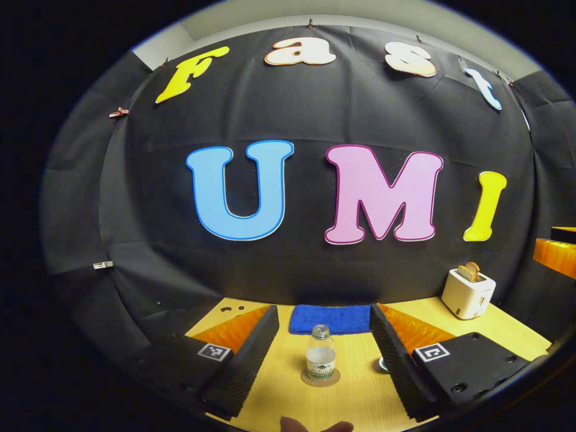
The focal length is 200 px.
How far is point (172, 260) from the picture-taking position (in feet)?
2.213

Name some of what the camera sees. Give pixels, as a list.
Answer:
- round brown coaster (321, 383)

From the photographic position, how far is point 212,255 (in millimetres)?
627

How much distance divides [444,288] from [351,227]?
534mm

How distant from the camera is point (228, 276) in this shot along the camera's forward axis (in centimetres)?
65.2

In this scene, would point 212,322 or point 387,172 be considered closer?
point 387,172

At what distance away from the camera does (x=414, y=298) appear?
0.584m

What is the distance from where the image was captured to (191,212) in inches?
23.53

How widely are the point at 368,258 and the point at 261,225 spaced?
0.339m

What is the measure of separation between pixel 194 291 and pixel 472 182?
116.3 cm

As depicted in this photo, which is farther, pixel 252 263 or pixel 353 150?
pixel 252 263

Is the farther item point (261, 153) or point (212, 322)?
point (212, 322)

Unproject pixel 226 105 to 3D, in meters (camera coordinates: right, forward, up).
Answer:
(-0.216, 0.504, 0.393)

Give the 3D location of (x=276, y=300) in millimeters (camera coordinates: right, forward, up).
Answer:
(-54, 667, -355)

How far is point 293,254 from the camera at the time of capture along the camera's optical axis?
576 mm

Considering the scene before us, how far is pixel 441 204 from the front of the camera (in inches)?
18.09

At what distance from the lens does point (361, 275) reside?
0.566 m

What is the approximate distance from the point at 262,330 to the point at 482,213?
0.777 meters
